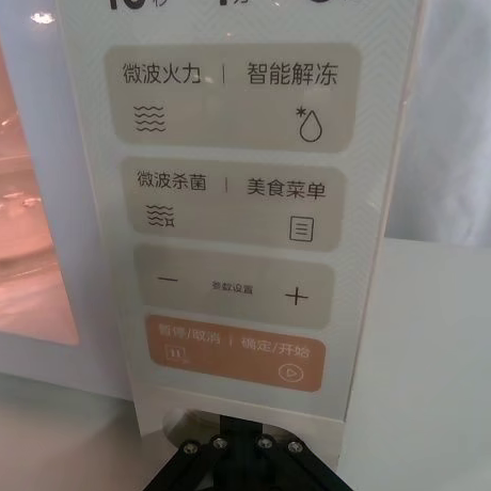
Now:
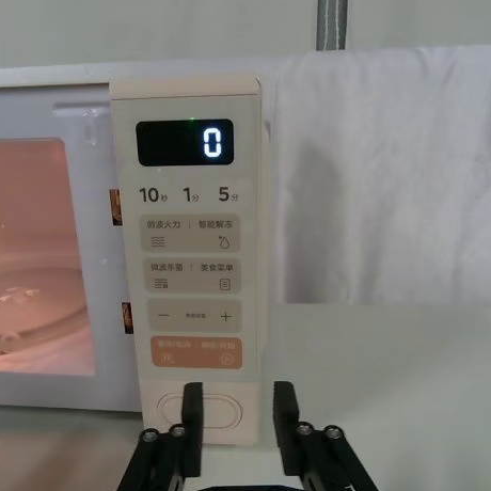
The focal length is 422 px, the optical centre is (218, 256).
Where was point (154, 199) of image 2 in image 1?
[135, 1]
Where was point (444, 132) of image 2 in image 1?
out of view
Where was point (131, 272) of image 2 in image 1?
[99, 188]
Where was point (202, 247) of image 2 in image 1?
[253, 135]
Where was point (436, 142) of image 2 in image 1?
out of view
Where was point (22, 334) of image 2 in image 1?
[0, 264]
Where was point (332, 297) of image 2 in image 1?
[443, 231]
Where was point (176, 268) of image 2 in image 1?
[193, 184]
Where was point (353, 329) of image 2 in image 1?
[486, 288]
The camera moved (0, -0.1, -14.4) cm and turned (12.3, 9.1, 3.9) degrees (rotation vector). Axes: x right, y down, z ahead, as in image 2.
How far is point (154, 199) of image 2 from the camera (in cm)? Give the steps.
Match in image 1: (135, 1)
Lens distortion: small
Corrected for the turn = (135, 1) rotated by (-12.3, -9.1, -3.9) degrees = (61, 112)
Parallax in x = 61 − 154 = -93 px
Pixels from centre = 61 − 218 = -157 px
Depth = (focal length × move right − pixels from centre × move ahead) ÷ parallax = (422 × 0 − (-157) × (-14.4)) ÷ (-93) = (0 − 2260.8) ÷ (-93) = -2260.8 ÷ (-93) = 24.3 cm
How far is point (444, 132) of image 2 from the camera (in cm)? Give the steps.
Match in image 1: out of view, so can't triangulate
Estimated depth ≈ 52.6 cm
